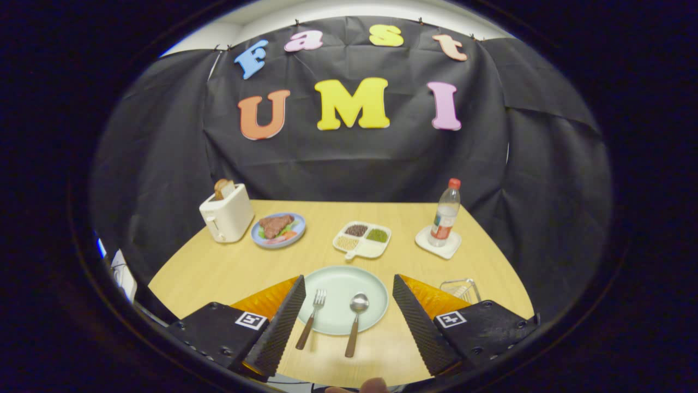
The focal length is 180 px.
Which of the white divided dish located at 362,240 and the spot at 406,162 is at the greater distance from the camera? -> the spot at 406,162
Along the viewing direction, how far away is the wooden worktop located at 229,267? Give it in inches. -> 14.6 inches
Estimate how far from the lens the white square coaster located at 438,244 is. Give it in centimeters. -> 46.2 centimeters
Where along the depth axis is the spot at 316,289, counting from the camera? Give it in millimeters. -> 340 millimeters
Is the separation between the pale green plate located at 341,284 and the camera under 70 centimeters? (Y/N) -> Y
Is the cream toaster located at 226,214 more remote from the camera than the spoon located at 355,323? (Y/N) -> Y
